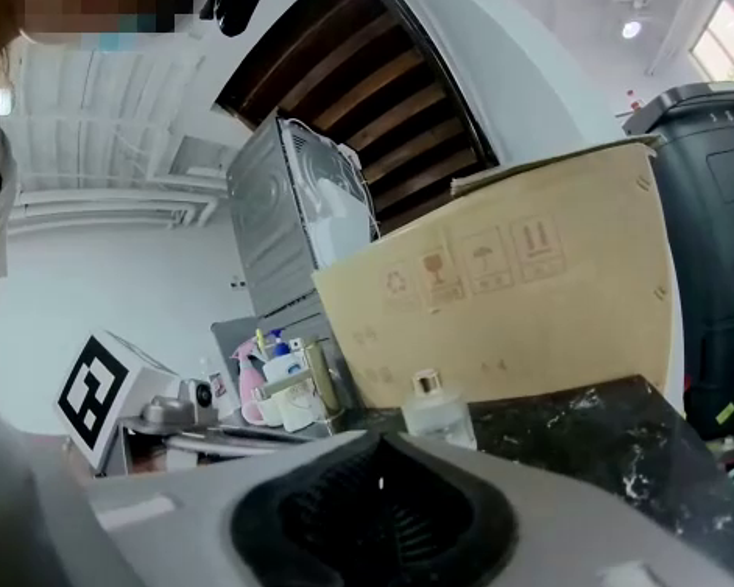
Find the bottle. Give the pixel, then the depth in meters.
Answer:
(434, 405), 0.193 meters

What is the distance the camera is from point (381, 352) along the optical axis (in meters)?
0.373

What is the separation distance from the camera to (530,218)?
216mm

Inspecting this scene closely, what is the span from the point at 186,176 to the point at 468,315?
7.872 feet

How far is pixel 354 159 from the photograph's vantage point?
1253mm

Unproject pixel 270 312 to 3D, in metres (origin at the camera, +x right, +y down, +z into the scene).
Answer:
(-0.420, 0.076, 0.987)

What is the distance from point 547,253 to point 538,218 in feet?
0.126

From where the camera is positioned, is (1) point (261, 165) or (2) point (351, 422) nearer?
(2) point (351, 422)

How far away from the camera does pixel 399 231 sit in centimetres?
30.5

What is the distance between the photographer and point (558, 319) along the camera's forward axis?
22.2 centimetres

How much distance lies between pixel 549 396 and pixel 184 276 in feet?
9.046

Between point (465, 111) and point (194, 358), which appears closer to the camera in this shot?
point (465, 111)

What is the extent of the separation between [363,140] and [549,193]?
1739 mm

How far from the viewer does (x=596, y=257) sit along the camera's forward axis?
0.188 meters

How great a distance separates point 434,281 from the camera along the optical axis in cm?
29.3

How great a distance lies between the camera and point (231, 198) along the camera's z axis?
108.4cm

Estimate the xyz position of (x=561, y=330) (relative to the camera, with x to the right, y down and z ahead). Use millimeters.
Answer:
(227, 39, 222)

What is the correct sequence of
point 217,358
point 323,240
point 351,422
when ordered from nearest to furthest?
1. point 351,422
2. point 323,240
3. point 217,358
